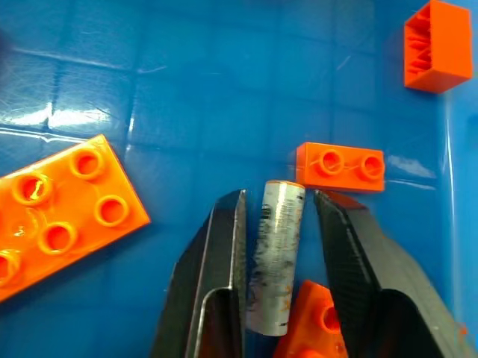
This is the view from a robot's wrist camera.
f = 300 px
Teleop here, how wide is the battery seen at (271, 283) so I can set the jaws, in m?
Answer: 0.015 m
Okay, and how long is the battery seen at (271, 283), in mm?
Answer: 51 mm
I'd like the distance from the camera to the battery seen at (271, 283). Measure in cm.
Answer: 9.8 cm
